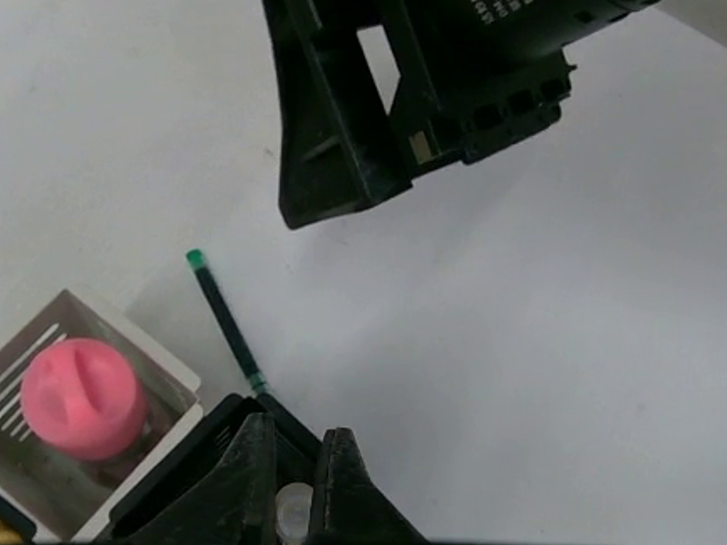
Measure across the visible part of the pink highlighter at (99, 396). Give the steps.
Real span ≈ 4.0 cm
Opposite edges: (51, 445), (130, 366)
Span in pixels = √((130 − 51)² + (445 − 366)²) = 112 px
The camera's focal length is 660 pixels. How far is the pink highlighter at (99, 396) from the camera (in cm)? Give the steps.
Depth = focal length × real span ÷ span in pixels = 660 × 4.0 ÷ 112 = 23.6 cm
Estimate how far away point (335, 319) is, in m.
0.393
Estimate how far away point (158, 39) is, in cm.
44.1
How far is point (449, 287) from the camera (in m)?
0.407
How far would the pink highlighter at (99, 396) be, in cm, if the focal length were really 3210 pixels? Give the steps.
Depth = focal length × real span ÷ span in pixels = 3210 × 4.0 ÷ 112 = 114.6 cm
